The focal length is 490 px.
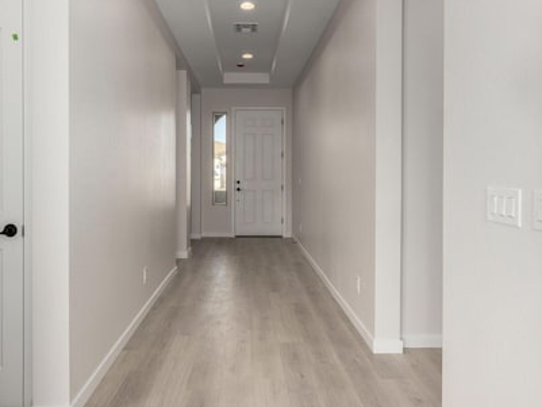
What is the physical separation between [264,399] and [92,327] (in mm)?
951

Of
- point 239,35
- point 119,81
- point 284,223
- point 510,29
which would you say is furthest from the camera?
point 284,223

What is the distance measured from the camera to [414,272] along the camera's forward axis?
3283mm

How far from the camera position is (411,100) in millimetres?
3202

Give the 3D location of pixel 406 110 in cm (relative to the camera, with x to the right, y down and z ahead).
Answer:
(87, -60, 321)

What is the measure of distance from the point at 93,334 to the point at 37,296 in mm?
508

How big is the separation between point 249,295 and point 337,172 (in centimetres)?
140

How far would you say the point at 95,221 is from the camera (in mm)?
2585

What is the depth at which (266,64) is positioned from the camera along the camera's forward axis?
7249 millimetres

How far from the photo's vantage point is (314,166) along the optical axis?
20.1 feet

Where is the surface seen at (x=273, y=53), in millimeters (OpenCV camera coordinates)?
(33, -2002, 6498)

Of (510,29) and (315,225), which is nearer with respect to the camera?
(510,29)

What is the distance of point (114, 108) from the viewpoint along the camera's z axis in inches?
115

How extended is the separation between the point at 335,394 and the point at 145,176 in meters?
2.21

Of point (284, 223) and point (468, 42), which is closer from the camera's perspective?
point (468, 42)

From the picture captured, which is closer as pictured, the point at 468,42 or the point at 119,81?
the point at 468,42

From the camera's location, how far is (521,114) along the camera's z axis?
1.47 meters

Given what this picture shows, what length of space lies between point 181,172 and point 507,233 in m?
5.36

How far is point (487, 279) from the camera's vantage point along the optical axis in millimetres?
1694

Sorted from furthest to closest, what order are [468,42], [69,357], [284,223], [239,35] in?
[284,223] → [239,35] → [69,357] → [468,42]

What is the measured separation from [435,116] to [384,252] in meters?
0.94

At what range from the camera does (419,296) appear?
3.31 metres

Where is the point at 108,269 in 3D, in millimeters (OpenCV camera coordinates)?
(-949, 385, 2873)
